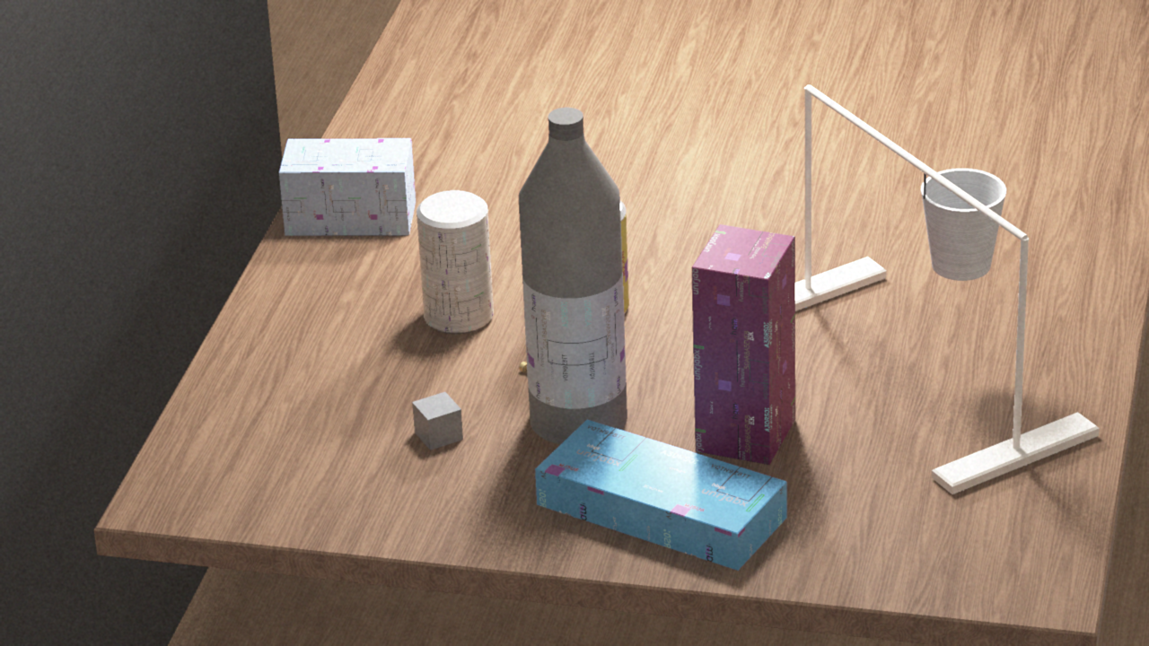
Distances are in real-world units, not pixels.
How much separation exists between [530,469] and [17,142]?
783mm

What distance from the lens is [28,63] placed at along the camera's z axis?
348.8 cm

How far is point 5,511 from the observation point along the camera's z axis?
139.30 inches

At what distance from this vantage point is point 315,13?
549.8cm

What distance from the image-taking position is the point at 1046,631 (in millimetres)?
2779

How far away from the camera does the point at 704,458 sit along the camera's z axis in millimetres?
2932

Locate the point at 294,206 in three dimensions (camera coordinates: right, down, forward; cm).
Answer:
(-27.4, -11.4, 333.3)

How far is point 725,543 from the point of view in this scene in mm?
2852

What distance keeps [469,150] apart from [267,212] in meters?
0.909

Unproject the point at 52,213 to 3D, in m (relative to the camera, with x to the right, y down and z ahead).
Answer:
(-0.552, -0.115, 3.594)

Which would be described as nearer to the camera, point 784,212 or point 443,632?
point 784,212

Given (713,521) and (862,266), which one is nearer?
(713,521)

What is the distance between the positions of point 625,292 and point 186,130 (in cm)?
97.3

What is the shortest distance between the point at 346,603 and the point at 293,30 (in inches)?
60.39

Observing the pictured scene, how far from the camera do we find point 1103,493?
2.935 metres

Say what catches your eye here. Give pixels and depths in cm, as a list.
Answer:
- cup (962,223): 297.0 cm
- cube (437,421): 301.7 cm

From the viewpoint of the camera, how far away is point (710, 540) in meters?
2.860

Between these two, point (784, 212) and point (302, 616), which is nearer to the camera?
point (784, 212)
